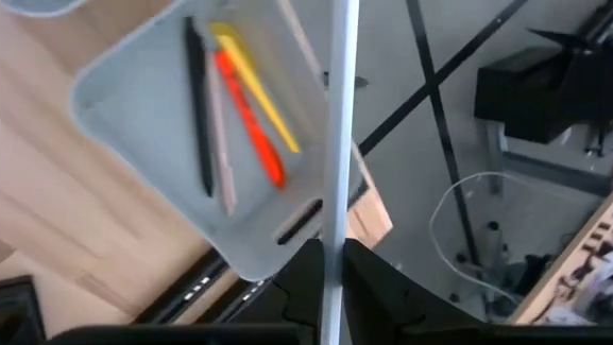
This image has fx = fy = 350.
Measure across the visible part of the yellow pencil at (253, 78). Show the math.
True size ≈ 13.5 cm
Edge pixels: (217, 22), (300, 150)
Size in pixels = sqrt((300 - 217)^2 + (150 - 22)^2) = 153 px
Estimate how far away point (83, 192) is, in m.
0.260
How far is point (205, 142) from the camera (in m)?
0.293
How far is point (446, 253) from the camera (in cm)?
232.9
